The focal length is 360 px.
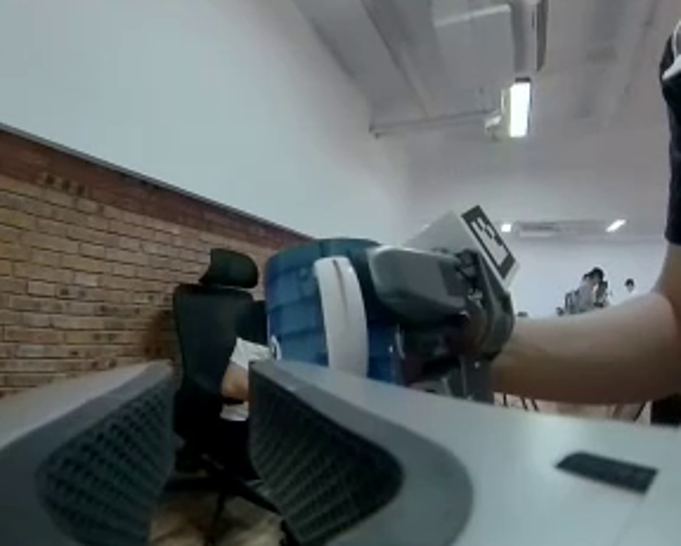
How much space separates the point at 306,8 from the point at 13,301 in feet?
8.427

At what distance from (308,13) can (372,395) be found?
9.322 feet

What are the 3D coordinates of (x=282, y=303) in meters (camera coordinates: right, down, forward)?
(-0.027, 0.015, 0.170)

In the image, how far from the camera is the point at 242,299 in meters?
1.662

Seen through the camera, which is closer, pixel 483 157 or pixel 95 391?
pixel 95 391

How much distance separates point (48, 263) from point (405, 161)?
15.058ft

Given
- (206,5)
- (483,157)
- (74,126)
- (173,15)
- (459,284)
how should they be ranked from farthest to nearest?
(483,157) → (206,5) → (173,15) → (74,126) → (459,284)

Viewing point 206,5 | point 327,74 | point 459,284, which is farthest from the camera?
point 327,74

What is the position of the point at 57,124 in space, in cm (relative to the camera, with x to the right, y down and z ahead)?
(-84.7, -44.2, 79.1)

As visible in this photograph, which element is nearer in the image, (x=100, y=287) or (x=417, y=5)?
(x=100, y=287)

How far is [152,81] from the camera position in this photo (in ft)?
3.635

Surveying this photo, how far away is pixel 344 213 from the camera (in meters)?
3.022

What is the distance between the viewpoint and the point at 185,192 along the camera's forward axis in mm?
1394

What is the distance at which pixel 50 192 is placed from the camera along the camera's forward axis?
90.9cm

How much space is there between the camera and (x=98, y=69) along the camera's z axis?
0.879m

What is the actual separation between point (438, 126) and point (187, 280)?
3.003 meters

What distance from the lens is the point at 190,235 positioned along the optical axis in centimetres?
158.8

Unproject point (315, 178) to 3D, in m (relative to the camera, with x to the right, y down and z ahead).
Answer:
(-0.157, -0.663, 2.493)

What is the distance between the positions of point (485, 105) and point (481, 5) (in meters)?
1.557

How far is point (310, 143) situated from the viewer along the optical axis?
239.0 centimetres

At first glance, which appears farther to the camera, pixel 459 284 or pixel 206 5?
pixel 206 5

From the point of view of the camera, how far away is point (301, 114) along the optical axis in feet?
7.359

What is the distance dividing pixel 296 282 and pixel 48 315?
125.6 cm
